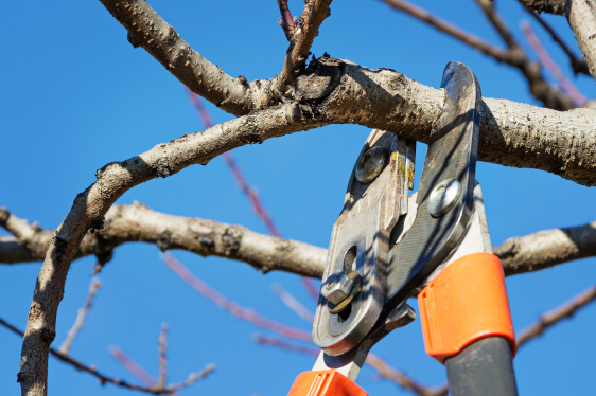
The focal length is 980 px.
The orange rubber grip seen at 466,306 is approximately 44 mm in width.
The distance of the curved metal blade seen at 437,171 from the orange rubber grip seen at 466,306 is about 68 mm.
